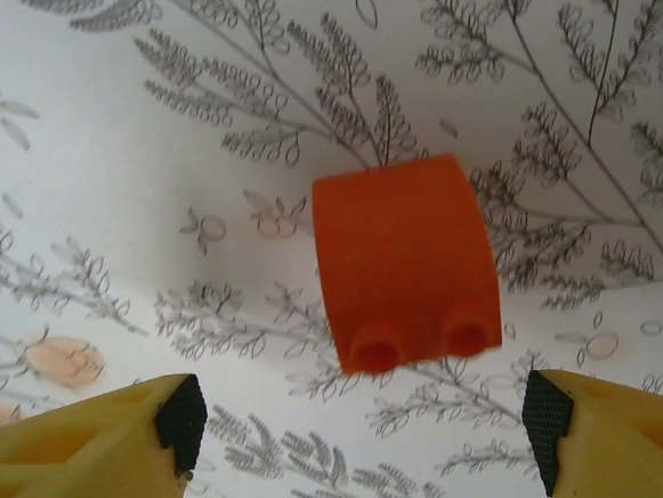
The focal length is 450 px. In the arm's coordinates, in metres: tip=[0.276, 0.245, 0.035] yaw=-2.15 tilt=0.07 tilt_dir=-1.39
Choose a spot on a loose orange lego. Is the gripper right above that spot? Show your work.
Loose orange lego: at (407, 264)
Spot straight below the gripper: (358, 325)
Gap right in the picture ~ 0.007 m
Gap up in the picture ~ 0.031 m
Picture right, in the arm's axes = (cos(yaw), sin(yaw)) = (cos(-2.15), sin(-2.15)) = (-0.547, -0.837)
Picture up, in the arm's axes = (-sin(yaw), cos(yaw)) = (0.837, -0.547)
Move = gap right * picture right + gap up * picture up = 0.007 * (-0.547, -0.837) + 0.031 * (0.837, -0.547) = (0.022, -0.023) m
New position = tip + move = (0.276, 0.245) + (0.022, -0.023) = (0.298, 0.222) m
Distance to move = sqrt(0.022**2 + (-0.023)**2) = 0.032 m
Lined up (within 0.02 m)? 0.032 >= 0.02, so no
